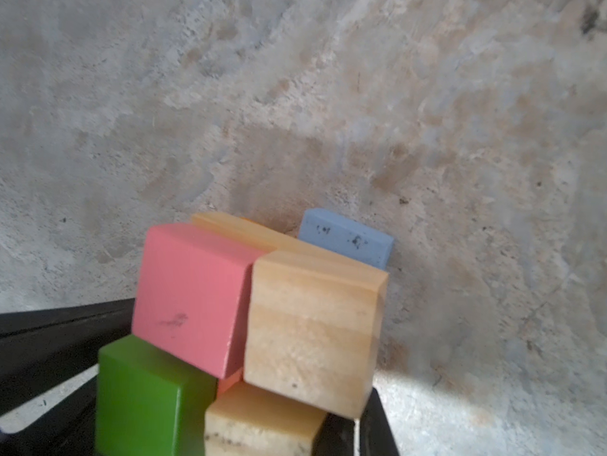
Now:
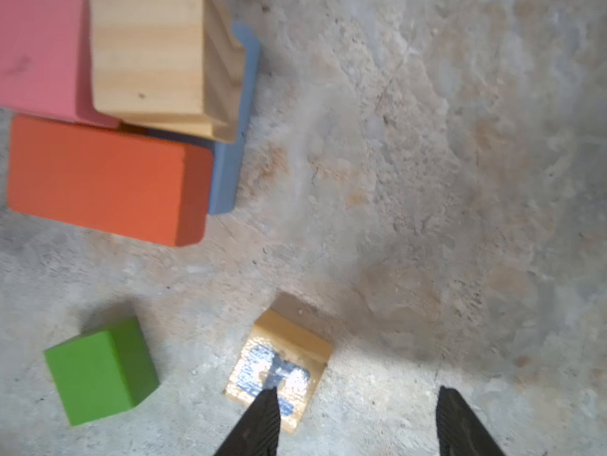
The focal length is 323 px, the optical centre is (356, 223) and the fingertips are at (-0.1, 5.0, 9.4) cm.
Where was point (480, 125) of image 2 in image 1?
out of view
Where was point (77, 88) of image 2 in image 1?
[230, 352]
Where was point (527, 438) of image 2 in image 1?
out of view
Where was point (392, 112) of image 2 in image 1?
[539, 338]
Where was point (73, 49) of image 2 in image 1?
[230, 319]
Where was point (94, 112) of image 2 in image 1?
[243, 380]
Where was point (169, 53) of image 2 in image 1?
[330, 351]
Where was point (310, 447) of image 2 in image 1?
out of view
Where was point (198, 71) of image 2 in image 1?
[359, 379]
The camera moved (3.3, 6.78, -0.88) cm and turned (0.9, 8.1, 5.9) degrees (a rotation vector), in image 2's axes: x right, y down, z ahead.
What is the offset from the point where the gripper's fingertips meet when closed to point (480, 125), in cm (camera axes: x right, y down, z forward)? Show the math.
Same point in image 1: out of view, so can't triangulate
Estimated depth ~ 11.5 cm
Right of the camera ~ 4.4 cm
Down from the camera ~ -3.3 cm
From the fingertips = (right, down, depth) - fingertips = (4.4, -3.3, 11.5) - (-0.1, 5.0, 9.4) = (4.5, -8.3, 2.1) cm
Is that point where the fingertips would close? no
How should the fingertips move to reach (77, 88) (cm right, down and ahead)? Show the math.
Same point in image 1: (230, 352)
Lens distortion: small
With the camera's turn undone = (230, 352) rotated by (-0.9, -8.1, -5.9) degrees = (189, 382)
Disparity in y = 382 - 88 = 294 px
Pixels from centre = 382 - 223 = 159 px
Depth = (focal length * move down - pixels from centre * move ahead) / disparity = (323 * 6.78 - 159 * (-0.88)) / 294 = (2189.94 - (-139.92)) / 294 = 2329.86 / 294 = 7.9 cm
Right of the camera ~ -6.8 cm
Down from the camera ~ -3.1 cm
From the fingertips = (right, down, depth) - fingertips = (-6.8, -3.1, 7.9) - (-0.1, 5.0, 9.4) = (-6.7, -8.1, -1.5) cm
Is that point where the fingertips would close? no
